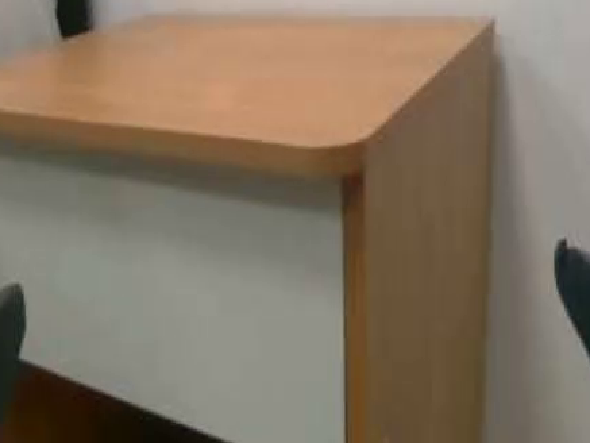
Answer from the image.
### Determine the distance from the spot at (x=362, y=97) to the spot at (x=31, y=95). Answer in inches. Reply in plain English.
Taking depth into account, the spot at (x=362, y=97) and the spot at (x=31, y=95) are 9.6 in apart.

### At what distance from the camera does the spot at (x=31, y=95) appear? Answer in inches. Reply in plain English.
In this image, the depth of the spot at (x=31, y=95) is roughly 18.5 in.

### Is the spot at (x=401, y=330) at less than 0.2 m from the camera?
nope

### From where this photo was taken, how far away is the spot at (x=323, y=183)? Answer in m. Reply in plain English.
From the viewpoint of this photo, the spot at (x=323, y=183) is 0.351 m away.

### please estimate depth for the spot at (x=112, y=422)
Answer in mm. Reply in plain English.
The distance from the camera to the spot at (x=112, y=422) is 763 mm.

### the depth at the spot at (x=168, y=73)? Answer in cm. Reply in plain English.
From the viewpoint of this photo, the spot at (x=168, y=73) is 50.3 cm away.

